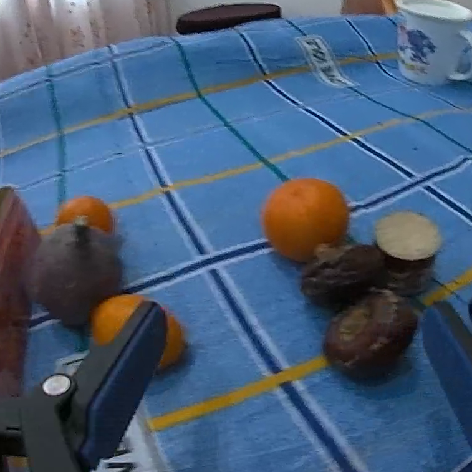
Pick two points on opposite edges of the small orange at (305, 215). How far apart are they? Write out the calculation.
Real span ≈ 4.5 cm
Endpoints: (267, 238), (342, 195)
Span in pixels = √((342 - 267)² + (238 - 195)²) = 86 px
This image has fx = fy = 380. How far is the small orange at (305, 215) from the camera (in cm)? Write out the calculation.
Depth = focal length · real span / span in pixels = 380 · 4.5 / 86 = 19.9 cm
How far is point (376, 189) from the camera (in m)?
0.254
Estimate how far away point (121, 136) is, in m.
0.330
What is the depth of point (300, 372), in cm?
15.1
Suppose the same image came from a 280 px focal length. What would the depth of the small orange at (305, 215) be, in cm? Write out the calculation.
Depth = focal length · real span / span in pixels = 280 · 4.5 / 86 = 14.7 cm
